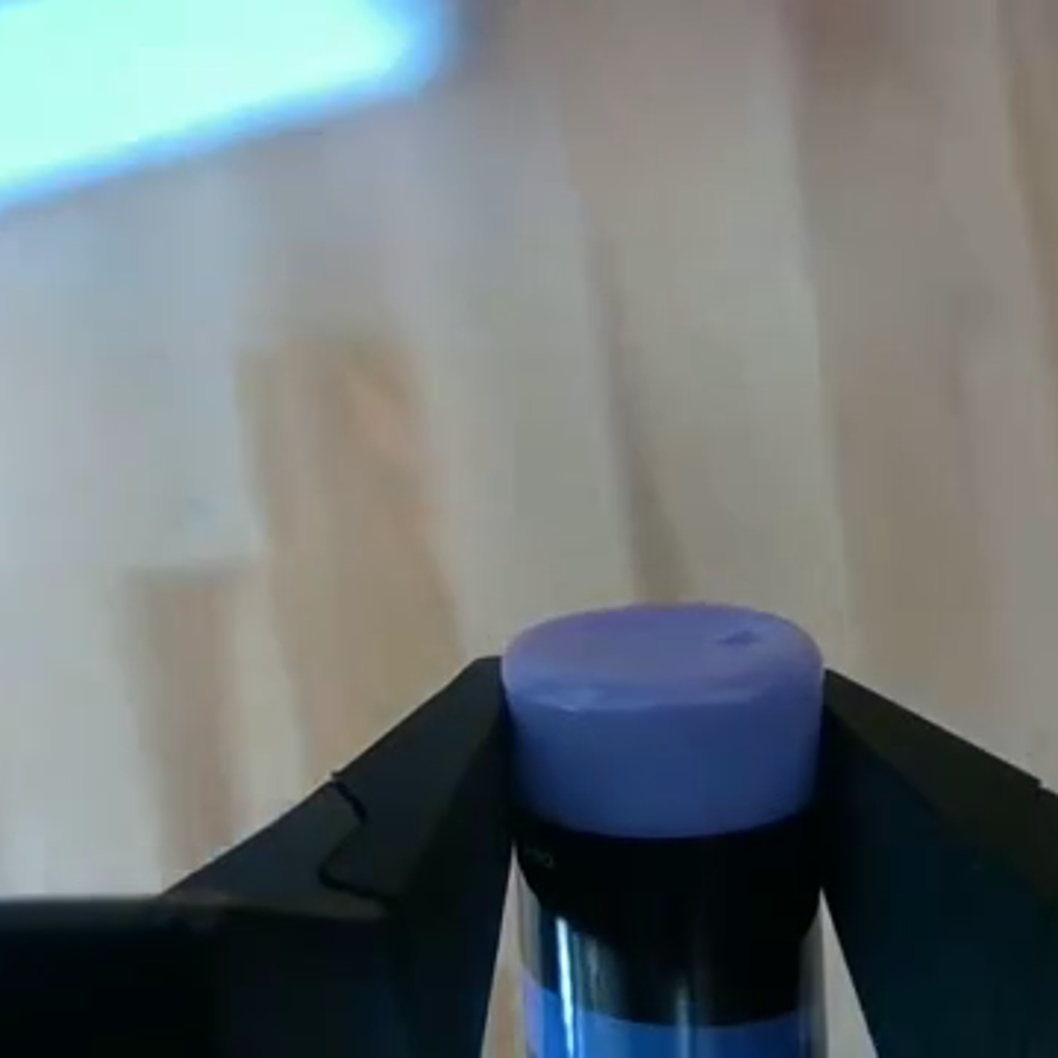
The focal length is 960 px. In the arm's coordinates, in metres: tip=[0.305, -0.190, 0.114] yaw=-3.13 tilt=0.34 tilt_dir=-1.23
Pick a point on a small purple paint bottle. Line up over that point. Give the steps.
Small purple paint bottle: pixel (662, 692)
Spot straight below the gripper: (657, 703)
Gap right in the image: about 0.001 m
Gap up in the image: about 0.006 m
Image right, in the arm's axes = (cos(yaw), sin(yaw)) = (cos(-3.13), sin(-3.13)) = (-1.000, -0.012)
Image up, in the arm's axes = (-sin(yaw), cos(yaw)) = (0.012, -1.000)
Move = gap right * image right + gap up * image up = 0.001 * (-1.000, -0.012) + 0.006 * (0.012, -1.000) = (-0.001, -0.006) m
New position = tip + move = (0.305, -0.190) + (-0.001, -0.006) = (0.304, -0.196) m
Distance to move = sqrt((-0.001)^2 + (-0.006)^2) = 0.006 m
Already lined up (within 0.02 m)? 0.006 < 0.02, so yes
